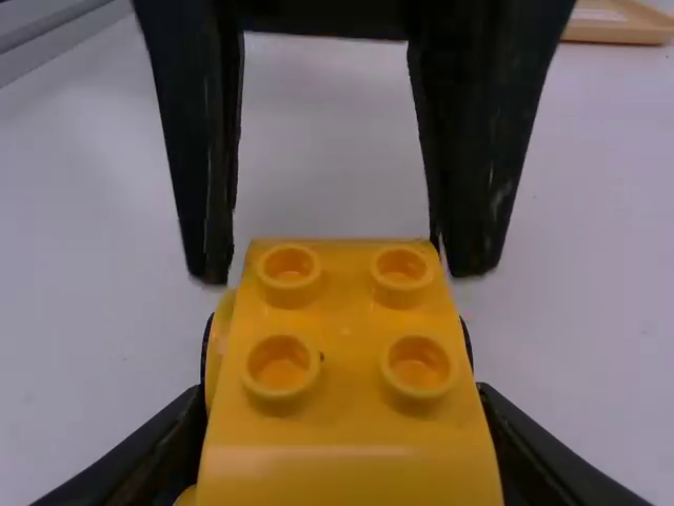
What is the true 3D distance from the surface at (476, 187) to the surface at (28, 308)? In inches, please.
5.6
What depth would a depth sensor at the camera report for the surface at (28, 308)? In inches, please.
5.2
Depth-wise, the surface at (34, 70) or the surface at (123, 252): which comes first?
surface at (123, 252)
distance camera the surface at (500, 338)
In inches, please.
5.0
